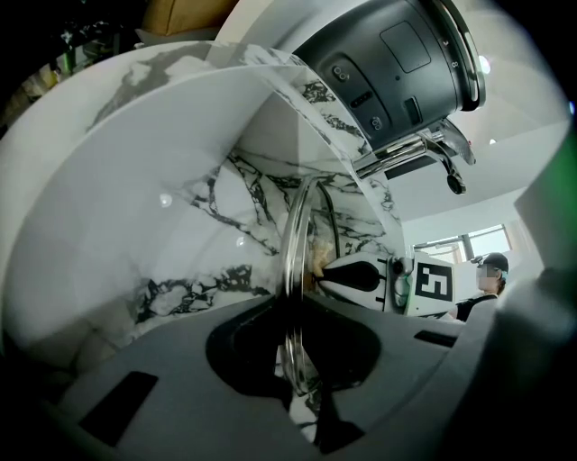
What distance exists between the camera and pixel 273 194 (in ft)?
0.872

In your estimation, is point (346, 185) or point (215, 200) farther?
point (346, 185)

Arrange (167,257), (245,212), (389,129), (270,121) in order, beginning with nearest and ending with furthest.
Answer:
(167,257)
(270,121)
(245,212)
(389,129)

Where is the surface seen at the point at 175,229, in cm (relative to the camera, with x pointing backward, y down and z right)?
(-14.2, -0.1, -13.9)

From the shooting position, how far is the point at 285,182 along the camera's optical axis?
0.872 ft

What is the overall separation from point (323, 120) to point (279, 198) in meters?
0.170

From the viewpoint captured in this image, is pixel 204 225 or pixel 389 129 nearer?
pixel 204 225

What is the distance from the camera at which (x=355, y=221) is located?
31.3 cm

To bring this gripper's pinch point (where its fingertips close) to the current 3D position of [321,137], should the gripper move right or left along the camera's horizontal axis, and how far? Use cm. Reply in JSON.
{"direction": "right", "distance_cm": 4.2}

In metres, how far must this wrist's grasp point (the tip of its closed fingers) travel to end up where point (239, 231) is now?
0.131

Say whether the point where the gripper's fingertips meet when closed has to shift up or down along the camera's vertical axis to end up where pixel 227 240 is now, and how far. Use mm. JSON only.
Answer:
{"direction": "up", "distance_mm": 38}

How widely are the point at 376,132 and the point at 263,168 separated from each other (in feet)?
1.776

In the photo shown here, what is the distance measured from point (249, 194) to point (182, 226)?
0.119 meters

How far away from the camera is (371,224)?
306mm

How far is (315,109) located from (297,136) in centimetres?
8.6

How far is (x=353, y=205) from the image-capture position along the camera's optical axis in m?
0.270

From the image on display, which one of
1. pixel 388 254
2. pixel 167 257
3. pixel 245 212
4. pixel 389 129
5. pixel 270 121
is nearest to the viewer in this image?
pixel 167 257

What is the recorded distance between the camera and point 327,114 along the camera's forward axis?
0.640ft

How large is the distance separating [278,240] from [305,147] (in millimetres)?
164

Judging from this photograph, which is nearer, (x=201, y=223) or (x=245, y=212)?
(x=201, y=223)

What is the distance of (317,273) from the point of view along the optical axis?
0.670 ft

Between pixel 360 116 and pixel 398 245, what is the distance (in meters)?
0.492

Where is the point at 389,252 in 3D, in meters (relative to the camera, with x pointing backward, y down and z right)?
(-0.301, 0.058, 0.265)

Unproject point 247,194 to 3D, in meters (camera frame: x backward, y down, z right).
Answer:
(-0.225, -0.061, -0.067)

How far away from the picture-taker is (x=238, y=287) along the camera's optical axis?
7.02 inches

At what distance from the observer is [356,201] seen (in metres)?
0.256

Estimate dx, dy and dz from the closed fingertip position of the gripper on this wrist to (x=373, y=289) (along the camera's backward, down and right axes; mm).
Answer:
(-61, 34, 120)
